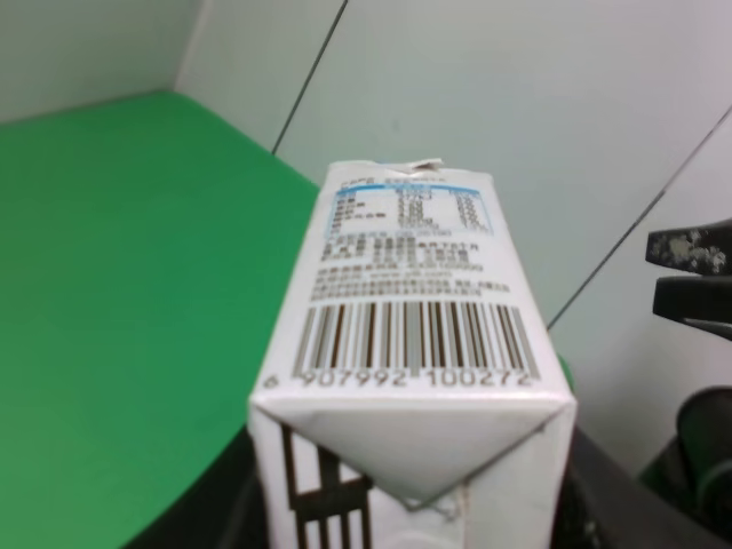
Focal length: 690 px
What's the depth to point (602, 93) in inches?
around 31.2 in

Does point (303, 45) or point (307, 488) sit farther from the camera?
point (303, 45)

Point (60, 522) — depth in inches?
around 13.9 in

From the camera, how far is point (339, 442) in inches?
around 3.1 in

What depth would a depth sensor at the camera report for point (88, 191) in inches?
around 23.2 in

I want to know how far point (61, 214) is from the camera. (in inches)
around 21.6 in

From point (307, 488), how far is point (339, 442) in inches?
around 0.3 in

How far are point (60, 522) and point (303, 45) from each other in inches?
around 26.4 in

